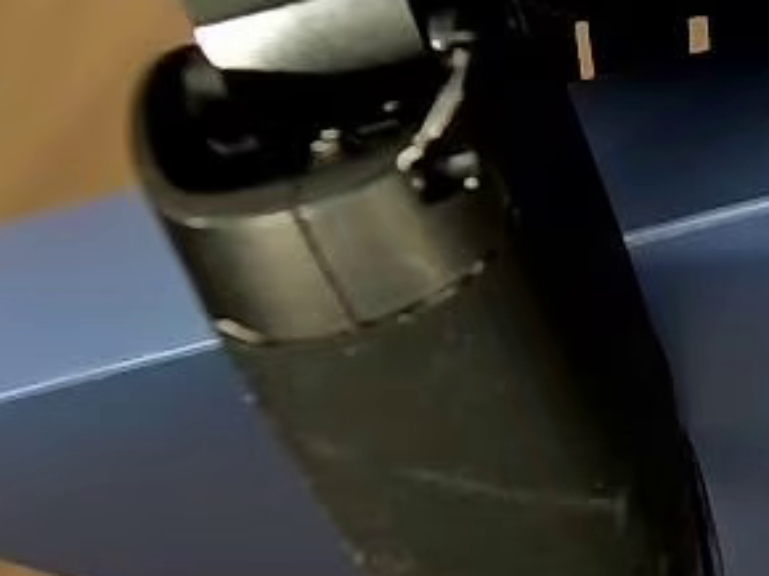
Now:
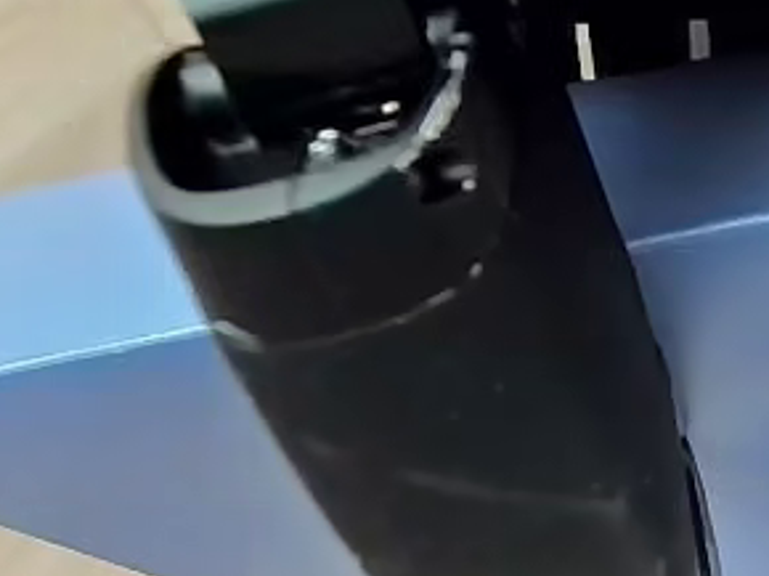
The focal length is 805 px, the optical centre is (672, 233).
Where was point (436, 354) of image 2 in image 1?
on the gripper
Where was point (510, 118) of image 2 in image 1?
on the gripper
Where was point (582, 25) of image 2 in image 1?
on the gripper
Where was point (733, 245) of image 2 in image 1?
moved
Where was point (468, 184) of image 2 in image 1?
on the gripper
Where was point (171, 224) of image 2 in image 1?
on the gripper
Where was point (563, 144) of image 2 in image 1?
on the gripper
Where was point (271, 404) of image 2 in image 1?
on the gripper
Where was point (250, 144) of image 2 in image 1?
on the gripper
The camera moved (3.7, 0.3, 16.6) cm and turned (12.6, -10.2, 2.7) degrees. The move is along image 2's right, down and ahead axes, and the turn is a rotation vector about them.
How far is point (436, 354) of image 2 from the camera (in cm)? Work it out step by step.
In image 1: it moves with the camera, so can't triangulate
Depth by eye: about 6.6 cm
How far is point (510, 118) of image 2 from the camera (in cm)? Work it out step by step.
In image 1: it moves with the camera, so can't triangulate
Depth by eye: about 6.2 cm
